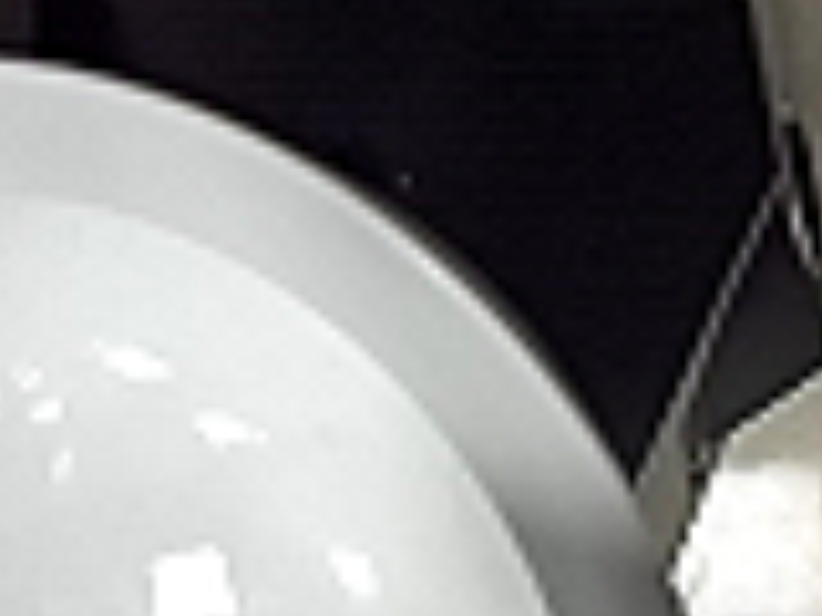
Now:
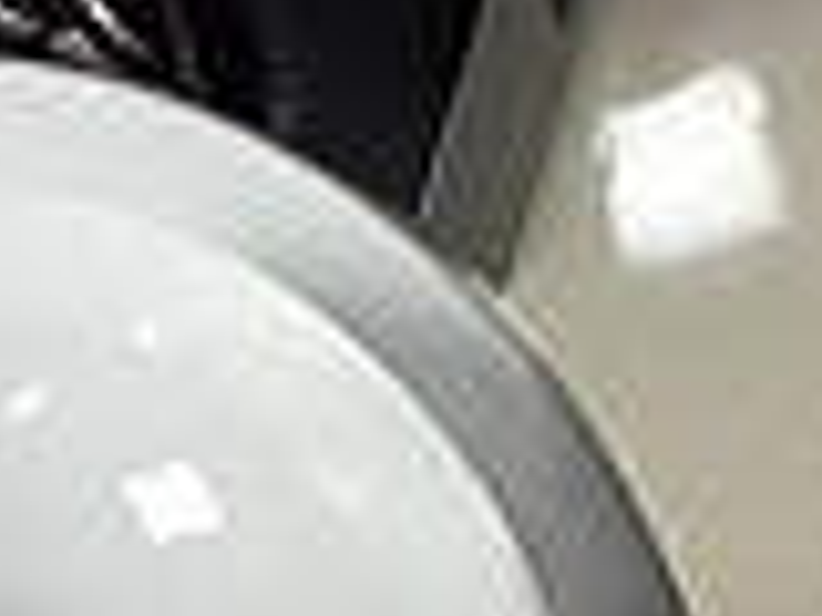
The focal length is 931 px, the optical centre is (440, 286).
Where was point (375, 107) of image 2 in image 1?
hidden
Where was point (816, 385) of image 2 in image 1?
out of view
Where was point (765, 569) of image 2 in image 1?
out of view
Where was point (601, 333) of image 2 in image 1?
out of view
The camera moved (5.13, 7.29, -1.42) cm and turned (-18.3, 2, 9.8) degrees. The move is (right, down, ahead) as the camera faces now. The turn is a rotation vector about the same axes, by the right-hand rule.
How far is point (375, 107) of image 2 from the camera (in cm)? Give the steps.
In image 1: hidden, so can't triangulate
Depth ≈ 43.7 cm
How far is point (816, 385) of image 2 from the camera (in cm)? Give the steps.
In image 1: out of view, so can't triangulate
Depth ≈ 74.0 cm
